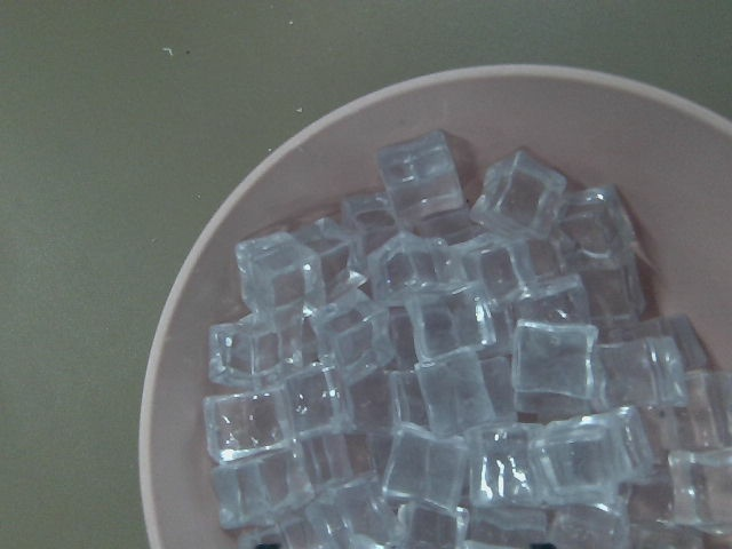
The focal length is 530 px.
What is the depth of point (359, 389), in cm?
17.9
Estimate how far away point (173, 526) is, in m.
0.152
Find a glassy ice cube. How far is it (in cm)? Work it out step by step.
Position in the image: (247, 423)
Opposite edges: (205, 430), (291, 420)
Size in pixels = sqrt((291 - 205)^2 + (430 - 420)^2) = 87 px
Real size: about 2.7 cm
Depth = focal length * real size / size in pixels = 530 * 2.7 / 87 = 16.4 cm
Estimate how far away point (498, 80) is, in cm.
14.8
